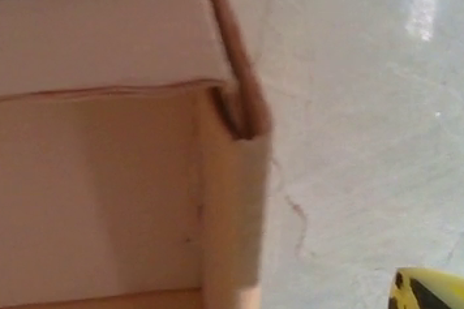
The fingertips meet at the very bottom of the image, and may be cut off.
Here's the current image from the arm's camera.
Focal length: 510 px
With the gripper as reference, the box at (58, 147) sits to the left.
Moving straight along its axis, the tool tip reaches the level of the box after 3 centimetres.
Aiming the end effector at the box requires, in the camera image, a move up.
